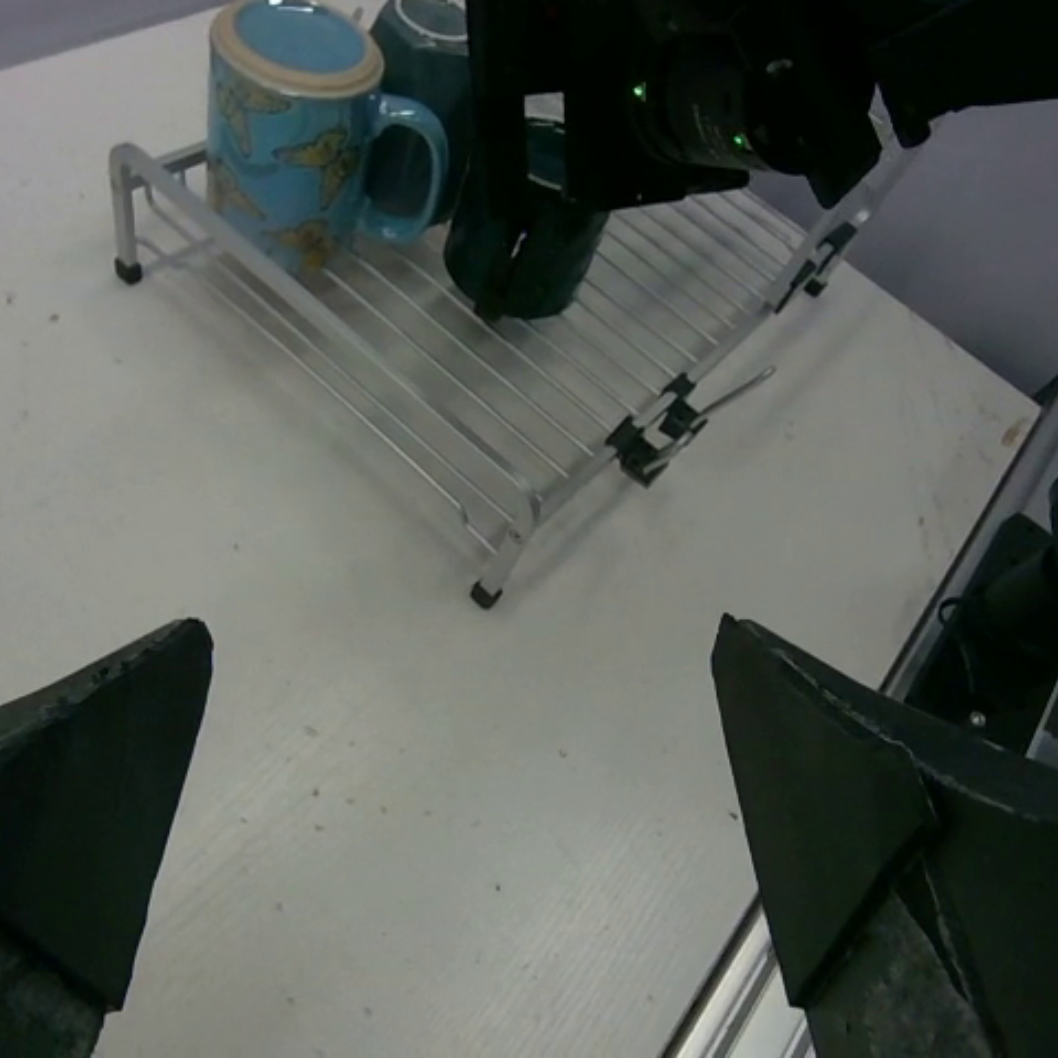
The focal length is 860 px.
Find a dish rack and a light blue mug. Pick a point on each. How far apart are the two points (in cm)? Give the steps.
Dish rack: at (510, 413), depth: about 54.0 cm
Light blue mug: at (298, 109), depth: about 40.5 cm
Gap in the image plane: about 16.2 cm
Depth gap = 54.0 - 40.5 = 13.5 cm
Straight-line distance = sqrt(gap in the image plane^2 + depth gap^2) = sqrt(16.2^2 + 13.5^2) = 21.1 cm
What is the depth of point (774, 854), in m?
0.12
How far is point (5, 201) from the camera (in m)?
0.53
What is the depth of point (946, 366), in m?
0.69
